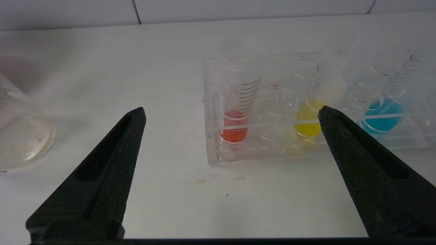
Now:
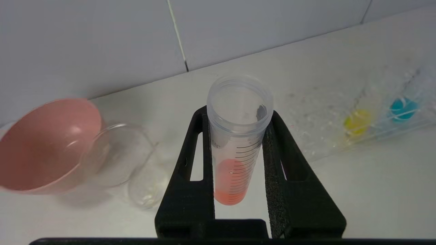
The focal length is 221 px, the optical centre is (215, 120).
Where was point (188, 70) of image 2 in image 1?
[140, 23]
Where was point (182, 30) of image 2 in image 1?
out of view
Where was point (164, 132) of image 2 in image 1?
[74, 84]
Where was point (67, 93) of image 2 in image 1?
out of view
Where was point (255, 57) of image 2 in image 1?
[224, 25]
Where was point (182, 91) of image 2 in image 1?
[120, 43]
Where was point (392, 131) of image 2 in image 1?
hidden
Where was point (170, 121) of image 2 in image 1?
[89, 74]
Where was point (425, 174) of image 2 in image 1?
hidden
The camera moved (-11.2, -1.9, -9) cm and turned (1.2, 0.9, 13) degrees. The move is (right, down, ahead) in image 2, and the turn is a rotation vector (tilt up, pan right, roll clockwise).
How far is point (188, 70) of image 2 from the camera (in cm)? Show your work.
In image 1: (140, 23)
Lens distortion: small
With the camera's turn undone = (140, 23) rotated by (-1.2, -0.9, -13) degrees = (117, 47)
Shift in x = 117 - 188 = -71 px
Pixels from centre = 117 - 215 = -98 px
Depth = (focal length * move right - pixels from centre * move ahead) / shift = (221 * (-11.2) - (-98) * (-9)) / (-71) = (-2475.2 - 882) / (-71) = -3357.2 / (-71) = 47.3 cm
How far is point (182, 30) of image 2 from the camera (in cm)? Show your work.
In image 1: out of view, so can't triangulate
Estimated depth: about 38.8 cm
